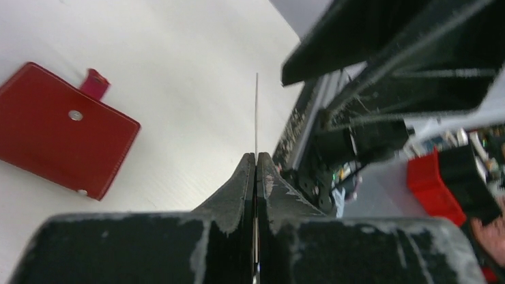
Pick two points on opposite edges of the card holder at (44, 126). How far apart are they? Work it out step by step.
Actual size ≈ 7.8 cm
Opposite edges: (32, 172), (69, 84)
Size in the image = √((69 - 32)² + (172 - 84)²) = 95 px
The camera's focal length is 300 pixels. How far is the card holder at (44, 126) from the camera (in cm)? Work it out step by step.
Depth = focal length · actual size / size in the image = 300 · 7.8 / 95 = 24.6 cm
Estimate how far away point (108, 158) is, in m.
0.25
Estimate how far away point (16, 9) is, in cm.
26.1
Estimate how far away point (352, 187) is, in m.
0.54
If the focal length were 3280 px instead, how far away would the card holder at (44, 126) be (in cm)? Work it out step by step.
Depth = focal length · actual size / size in the image = 3280 · 7.8 / 95 = 269.3 cm
